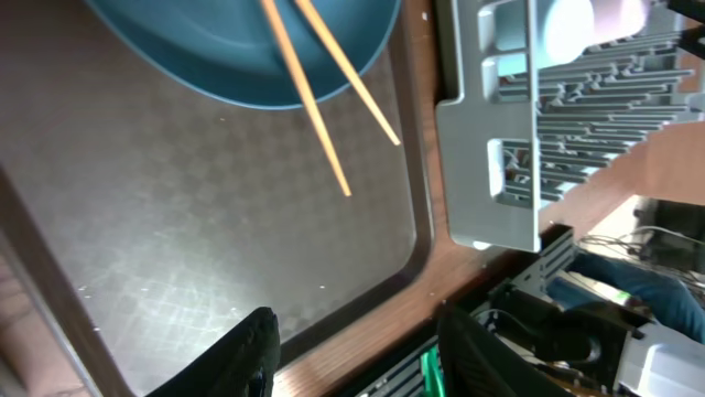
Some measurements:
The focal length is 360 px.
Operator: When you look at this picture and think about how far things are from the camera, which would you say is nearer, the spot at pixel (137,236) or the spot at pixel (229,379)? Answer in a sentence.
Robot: Of the spot at pixel (137,236) and the spot at pixel (229,379), the lower depth value goes to the spot at pixel (229,379).
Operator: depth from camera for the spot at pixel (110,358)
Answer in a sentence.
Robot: Relative to the camera, the spot at pixel (110,358) sits at a depth of 23.0 cm.
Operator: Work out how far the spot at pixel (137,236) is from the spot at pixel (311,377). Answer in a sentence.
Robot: The real-world distance between the spot at pixel (137,236) and the spot at pixel (311,377) is approximately 20.3 cm.
